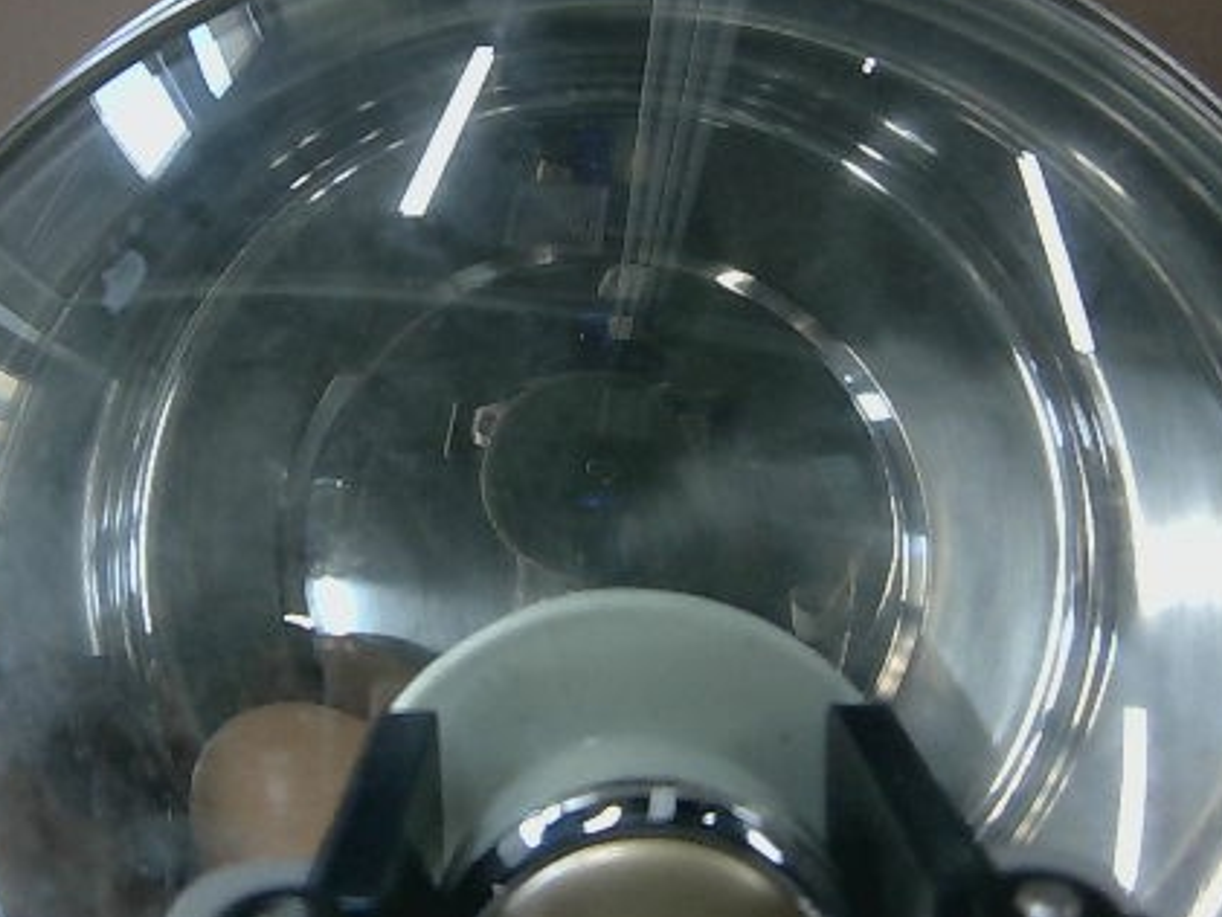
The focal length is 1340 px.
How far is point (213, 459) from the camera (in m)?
0.244
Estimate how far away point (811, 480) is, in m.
0.278
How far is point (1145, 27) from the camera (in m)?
0.310
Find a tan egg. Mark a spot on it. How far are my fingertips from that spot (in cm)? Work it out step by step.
Where the fingertips would meet: at (628, 782), depth: about 16.0 cm
Tan egg: at (277, 764), depth: about 25.1 cm
Forward = object depth - fingertip depth = 25.1 - 16.0 = 9.1 cm
Right of the fingertips: about -6.0 cm
Down from the fingertips: about 3.1 cm
Distance = sqrt(forward^2 + right^2 + down^2) = sqrt(9.1^2 + (-6.0)^2 + 3.1^2) = 11.3 cm
